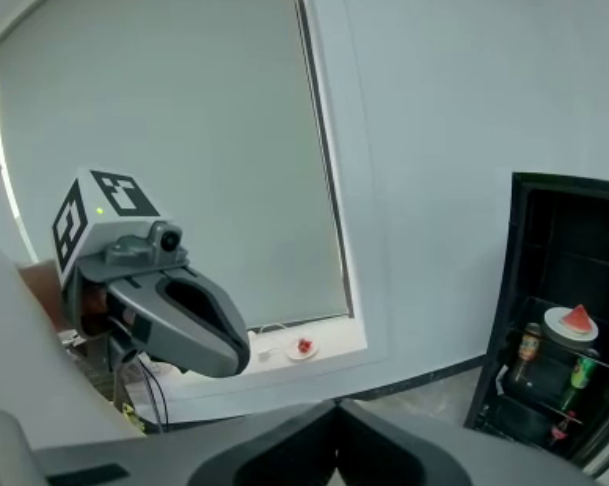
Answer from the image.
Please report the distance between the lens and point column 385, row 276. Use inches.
33.7 in
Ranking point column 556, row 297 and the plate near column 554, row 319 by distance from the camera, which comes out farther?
point column 556, row 297
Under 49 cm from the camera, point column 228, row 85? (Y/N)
N
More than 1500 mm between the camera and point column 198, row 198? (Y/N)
N
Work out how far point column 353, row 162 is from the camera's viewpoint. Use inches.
30.3 in
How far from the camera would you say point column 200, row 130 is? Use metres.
0.885 m
